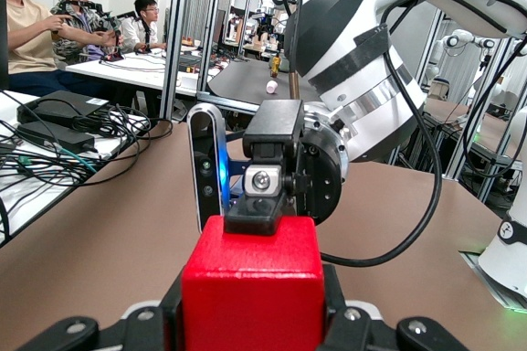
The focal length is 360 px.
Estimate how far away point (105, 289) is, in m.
0.557
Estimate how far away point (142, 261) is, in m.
0.634
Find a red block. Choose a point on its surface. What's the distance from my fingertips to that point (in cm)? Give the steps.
Where the fingertips would meet: at (258, 283), depth ≈ 16.4 cm
Red block: at (252, 287), depth ≈ 11.5 cm
Ahead = object depth − fingertip depth = 11.5 − 16.4 = -4.9 cm
Right of the fingertips ≈ 0.1 cm
Down from the fingertips ≈ -1.8 cm
Straight-line distance = √(ahead² + right² + down²) = √((-4.9)² + 0.1² + (-1.8)²) = 5.2 cm
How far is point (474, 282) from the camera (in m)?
0.792
